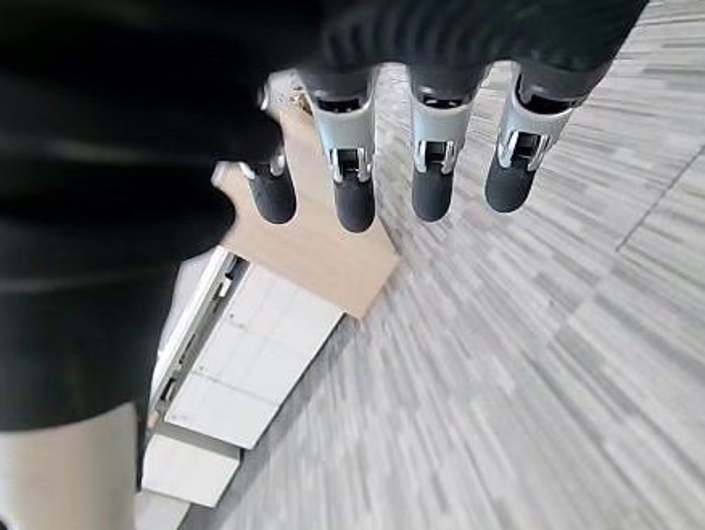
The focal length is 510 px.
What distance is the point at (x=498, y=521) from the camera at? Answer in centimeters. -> That's 99.4cm.
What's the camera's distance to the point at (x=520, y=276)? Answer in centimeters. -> Estimated at 137.5cm.
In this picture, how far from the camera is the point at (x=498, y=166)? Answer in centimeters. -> The camera is 16.9cm from the point at (x=498, y=166).
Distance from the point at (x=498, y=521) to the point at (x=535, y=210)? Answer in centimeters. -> Roughly 85.8cm in a straight line.
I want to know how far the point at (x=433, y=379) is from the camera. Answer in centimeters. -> Roughly 146.8cm.
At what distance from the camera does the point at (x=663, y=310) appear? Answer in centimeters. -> Roughly 93.6cm.
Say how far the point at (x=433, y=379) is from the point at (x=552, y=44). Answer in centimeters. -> I'd say 145.8cm.
